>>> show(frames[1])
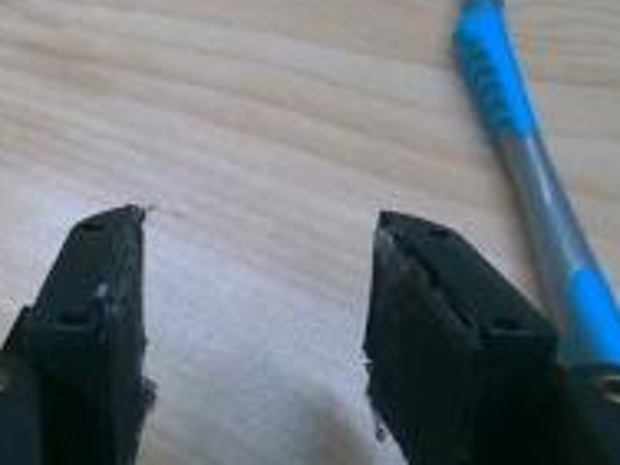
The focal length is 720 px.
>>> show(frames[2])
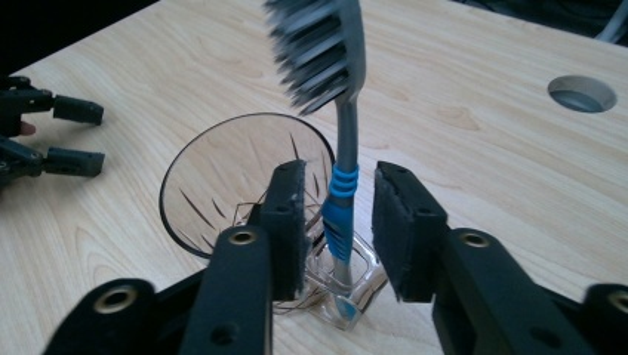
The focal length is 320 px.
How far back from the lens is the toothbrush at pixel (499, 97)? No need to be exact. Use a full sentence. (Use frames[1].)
From where the picture was taken, the toothbrush at pixel (499, 97) is about 0.15 m away.
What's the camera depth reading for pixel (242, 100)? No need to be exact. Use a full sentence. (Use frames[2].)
In camera coordinates, pixel (242, 100) has a depth of 0.33 m.
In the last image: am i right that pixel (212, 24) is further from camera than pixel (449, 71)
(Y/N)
Y
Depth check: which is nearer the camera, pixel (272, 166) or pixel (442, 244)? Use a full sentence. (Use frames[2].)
Between pixel (272, 166) and pixel (442, 244), the one closer to the camera is pixel (442, 244).
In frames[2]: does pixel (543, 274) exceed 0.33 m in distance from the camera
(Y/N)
N
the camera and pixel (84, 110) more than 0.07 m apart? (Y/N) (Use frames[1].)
Y
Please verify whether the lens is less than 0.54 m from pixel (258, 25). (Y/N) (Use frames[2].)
Y
